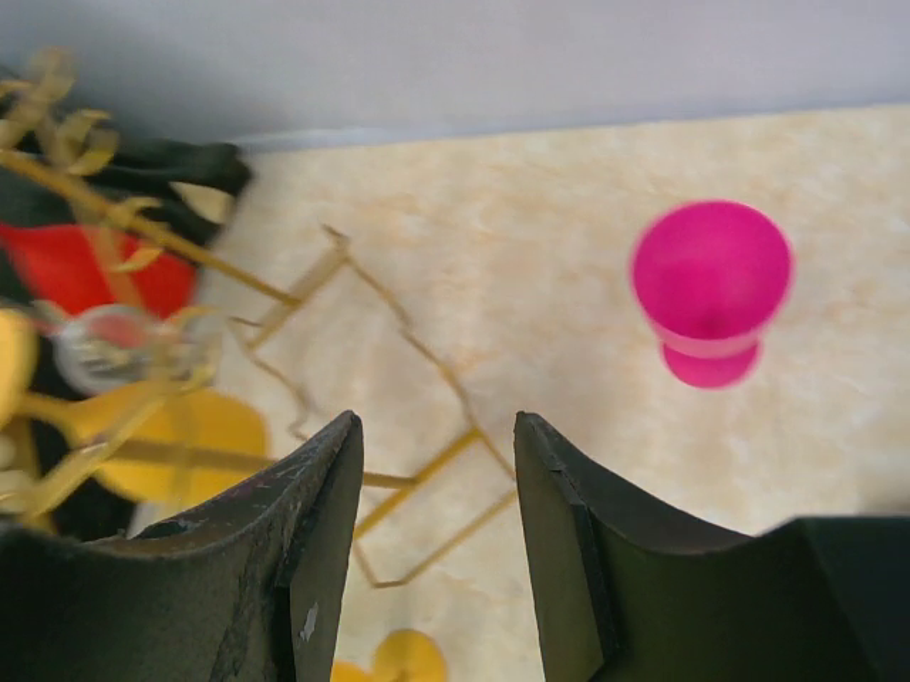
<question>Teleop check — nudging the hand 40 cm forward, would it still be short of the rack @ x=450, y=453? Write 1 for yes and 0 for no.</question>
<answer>0</answer>
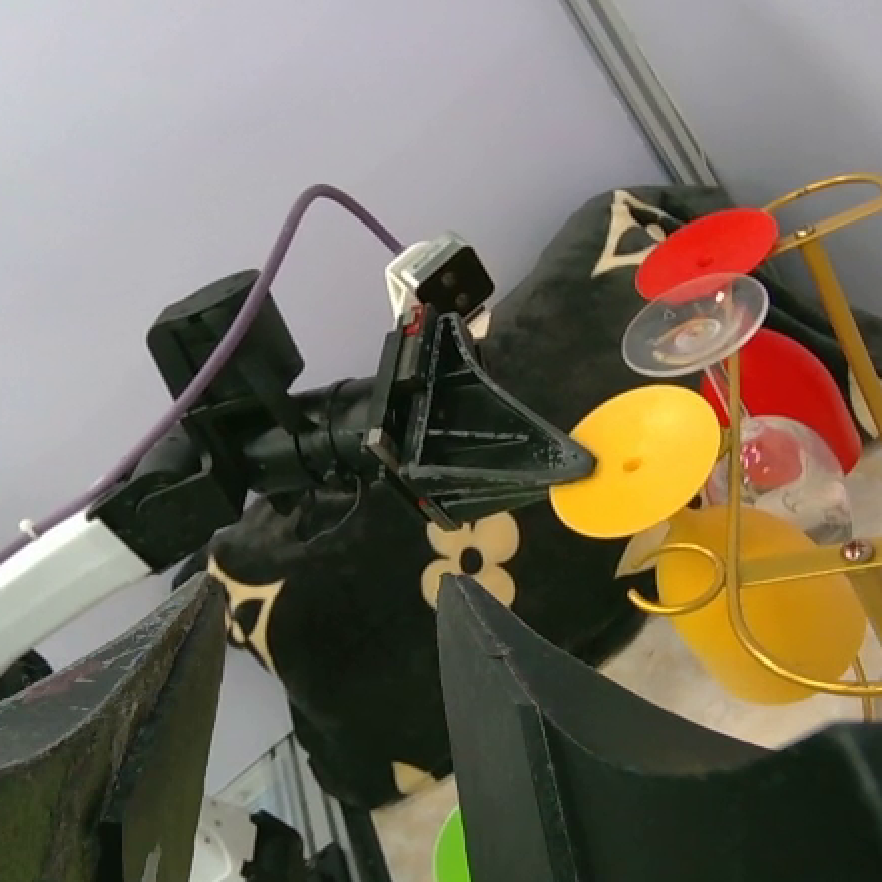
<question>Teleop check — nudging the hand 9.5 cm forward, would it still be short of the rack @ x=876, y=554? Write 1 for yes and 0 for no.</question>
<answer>0</answer>
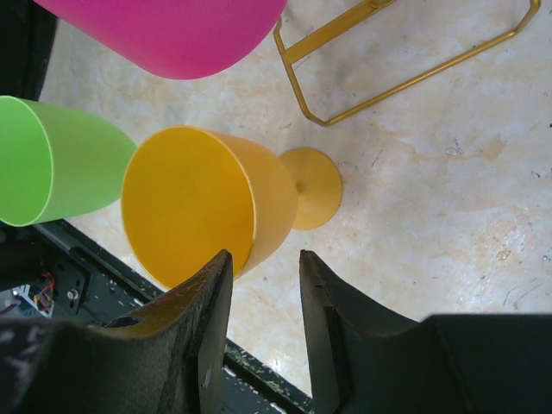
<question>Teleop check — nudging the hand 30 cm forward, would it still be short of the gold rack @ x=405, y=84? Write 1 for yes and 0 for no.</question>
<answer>0</answer>
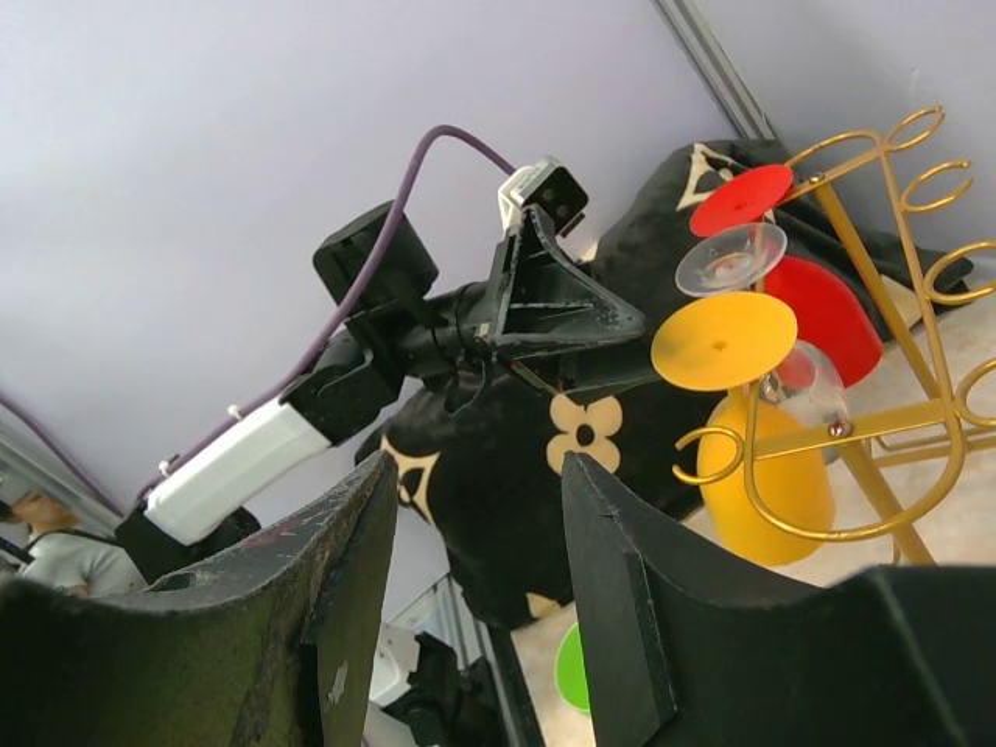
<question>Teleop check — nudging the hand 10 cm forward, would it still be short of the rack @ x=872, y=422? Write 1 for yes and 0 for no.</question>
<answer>0</answer>
